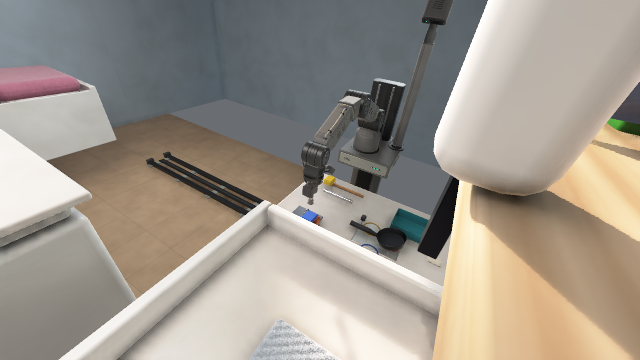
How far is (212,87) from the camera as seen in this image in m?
4.560

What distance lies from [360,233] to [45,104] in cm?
268.4

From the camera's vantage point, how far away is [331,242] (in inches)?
32.13

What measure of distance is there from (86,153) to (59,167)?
31.8cm

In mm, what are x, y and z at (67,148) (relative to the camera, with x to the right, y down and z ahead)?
(-2243, -280, 2162)

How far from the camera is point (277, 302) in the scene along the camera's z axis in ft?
2.340

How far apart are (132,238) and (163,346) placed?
173.5 centimetres

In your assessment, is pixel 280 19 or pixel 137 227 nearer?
pixel 137 227

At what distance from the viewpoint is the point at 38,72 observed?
2109 mm

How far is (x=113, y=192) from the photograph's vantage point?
92.28 inches

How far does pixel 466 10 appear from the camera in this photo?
8.304 ft

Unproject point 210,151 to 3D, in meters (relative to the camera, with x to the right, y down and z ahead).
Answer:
(-1.419, -0.369, 3.154)

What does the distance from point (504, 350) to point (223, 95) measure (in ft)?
17.841

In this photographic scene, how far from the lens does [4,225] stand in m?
0.580

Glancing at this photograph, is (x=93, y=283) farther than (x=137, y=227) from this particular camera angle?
No

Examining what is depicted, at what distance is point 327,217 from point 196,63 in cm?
432.2

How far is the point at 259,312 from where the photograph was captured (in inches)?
26.97

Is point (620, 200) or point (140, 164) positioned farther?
point (140, 164)

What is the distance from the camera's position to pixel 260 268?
2.624ft

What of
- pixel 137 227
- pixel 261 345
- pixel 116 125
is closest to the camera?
pixel 261 345

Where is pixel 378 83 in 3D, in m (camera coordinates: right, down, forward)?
(0.327, -0.539, 1.359)

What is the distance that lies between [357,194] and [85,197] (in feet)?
3.190

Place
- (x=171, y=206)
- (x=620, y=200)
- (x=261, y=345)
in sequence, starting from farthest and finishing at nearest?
(x=171, y=206)
(x=261, y=345)
(x=620, y=200)
